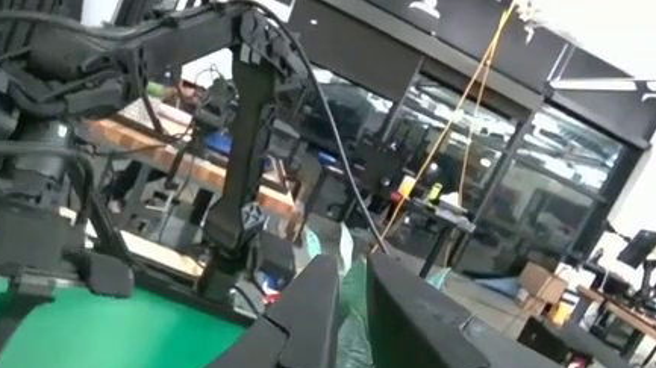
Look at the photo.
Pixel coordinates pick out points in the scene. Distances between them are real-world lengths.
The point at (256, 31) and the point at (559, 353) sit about 350.0 centimeters from each other.
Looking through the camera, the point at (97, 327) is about 56.3 centimeters away.
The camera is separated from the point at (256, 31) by 54.8 centimeters.
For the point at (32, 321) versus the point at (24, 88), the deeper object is the point at (32, 321).
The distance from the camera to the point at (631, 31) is 413.7 centimeters.
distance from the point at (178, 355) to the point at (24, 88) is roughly 36.9 centimeters
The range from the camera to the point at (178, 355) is 58.4 centimeters.
